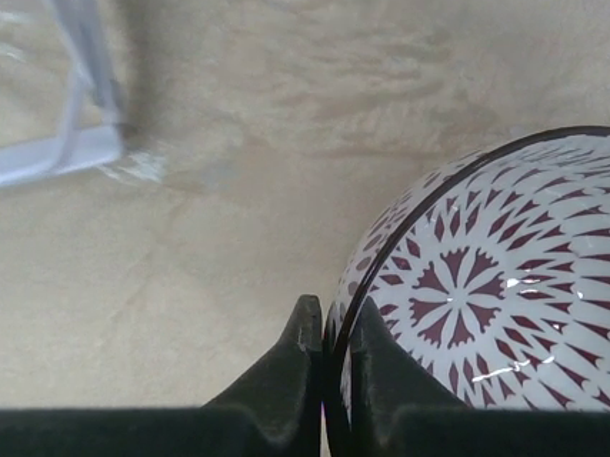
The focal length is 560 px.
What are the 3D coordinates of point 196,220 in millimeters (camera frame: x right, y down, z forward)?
(-33, -2, 175)

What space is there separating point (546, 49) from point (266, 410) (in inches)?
6.02

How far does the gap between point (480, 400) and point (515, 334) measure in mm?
24

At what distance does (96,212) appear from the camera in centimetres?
17.0

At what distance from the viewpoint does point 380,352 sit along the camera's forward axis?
0.101m

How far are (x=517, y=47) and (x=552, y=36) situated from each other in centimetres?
1.2

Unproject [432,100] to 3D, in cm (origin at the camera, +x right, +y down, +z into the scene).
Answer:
(4.0, -4.0, 17.5)

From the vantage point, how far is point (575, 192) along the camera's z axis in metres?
0.157

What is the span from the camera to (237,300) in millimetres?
183

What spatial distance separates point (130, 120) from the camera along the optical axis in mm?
165

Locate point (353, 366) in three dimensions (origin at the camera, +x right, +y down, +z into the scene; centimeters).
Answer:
(0.8, 2.4, 9.6)

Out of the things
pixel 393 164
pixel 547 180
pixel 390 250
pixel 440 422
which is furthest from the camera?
pixel 393 164

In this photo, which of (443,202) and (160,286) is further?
(160,286)

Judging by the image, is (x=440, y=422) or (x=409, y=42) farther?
(x=409, y=42)

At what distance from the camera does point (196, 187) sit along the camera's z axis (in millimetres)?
172

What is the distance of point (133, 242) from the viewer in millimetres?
174

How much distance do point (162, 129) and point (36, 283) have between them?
0.199ft

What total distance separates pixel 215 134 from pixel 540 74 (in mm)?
105

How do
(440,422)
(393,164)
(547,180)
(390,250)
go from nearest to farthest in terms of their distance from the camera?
(440,422)
(390,250)
(547,180)
(393,164)

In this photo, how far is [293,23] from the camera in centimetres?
16.4

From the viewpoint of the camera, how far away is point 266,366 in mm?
96

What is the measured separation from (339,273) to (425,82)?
0.219 ft
